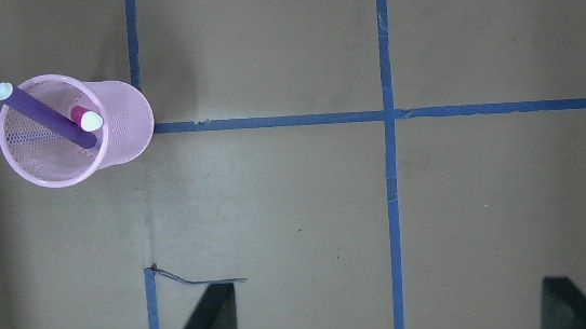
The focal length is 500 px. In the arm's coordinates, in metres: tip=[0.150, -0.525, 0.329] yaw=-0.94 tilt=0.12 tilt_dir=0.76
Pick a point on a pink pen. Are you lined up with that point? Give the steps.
Pink pen: at (90, 121)
Spot straight below the gripper: (367, 171)
Error right in the image ≈ -0.222 m
Error up in the image ≈ 0.054 m
Image right, in the arm's axes = (cos(yaw), sin(yaw)) = (cos(-0.94), sin(-0.94)) = (0.590, -0.808)
Image up, in the arm's axes = (-sin(yaw), cos(yaw)) = (0.808, 0.590)
Move = error right * image right + error up * image up = -0.222 * (0.590, -0.808) + 0.054 * (0.808, 0.590) = (-0.087, 0.211) m
Goal = tip + move = (0.150, -0.525) + (-0.087, 0.211) = (0.063, -0.314) m
Distance to move = sqrt((-0.087)^2 + 0.211^2) = 0.228 m
Lined up (within 0.02 m)? 0.228 >= 0.02, so no
